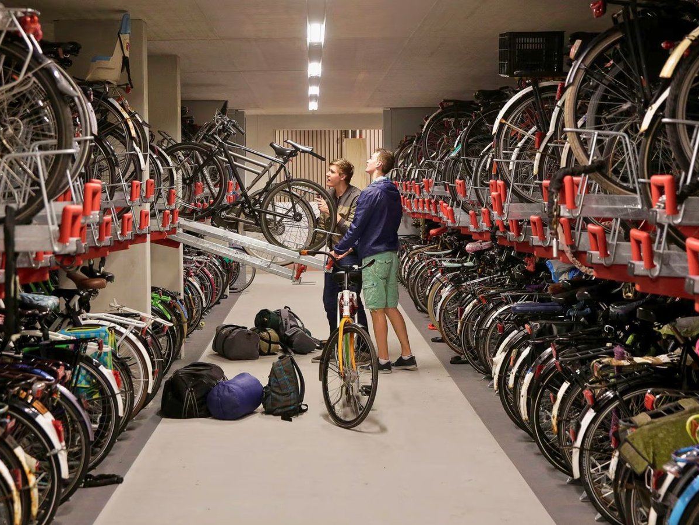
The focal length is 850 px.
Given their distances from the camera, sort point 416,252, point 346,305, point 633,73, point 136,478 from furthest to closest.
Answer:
1. point 416,252
2. point 346,305
3. point 136,478
4. point 633,73

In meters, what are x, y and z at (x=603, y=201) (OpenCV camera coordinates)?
(1.10, -0.26, 3.71)

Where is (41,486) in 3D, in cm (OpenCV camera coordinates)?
(-136, 99, 373)

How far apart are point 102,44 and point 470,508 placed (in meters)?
4.33

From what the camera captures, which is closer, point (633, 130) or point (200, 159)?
point (633, 130)

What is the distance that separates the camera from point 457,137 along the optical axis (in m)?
8.88

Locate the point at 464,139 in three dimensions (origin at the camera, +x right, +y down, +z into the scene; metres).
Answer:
(1.08, -1.16, 8.04)

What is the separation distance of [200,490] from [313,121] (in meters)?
14.0

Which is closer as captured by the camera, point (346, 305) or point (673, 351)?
point (673, 351)

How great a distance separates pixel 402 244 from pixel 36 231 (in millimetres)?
10465

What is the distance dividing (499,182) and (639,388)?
186cm

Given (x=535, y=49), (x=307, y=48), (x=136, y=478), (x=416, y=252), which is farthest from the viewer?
(x=416, y=252)

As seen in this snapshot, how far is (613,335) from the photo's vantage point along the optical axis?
4581mm

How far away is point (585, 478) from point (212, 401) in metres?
2.71

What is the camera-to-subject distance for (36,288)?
5.63m

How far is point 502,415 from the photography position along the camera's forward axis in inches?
235

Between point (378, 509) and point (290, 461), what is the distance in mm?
862

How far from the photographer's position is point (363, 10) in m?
6.65

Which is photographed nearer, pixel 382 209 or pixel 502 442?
pixel 502 442

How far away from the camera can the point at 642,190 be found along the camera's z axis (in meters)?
3.51

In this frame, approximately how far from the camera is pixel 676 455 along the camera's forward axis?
9.43ft

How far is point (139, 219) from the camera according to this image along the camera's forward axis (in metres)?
5.33

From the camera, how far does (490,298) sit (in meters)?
6.66
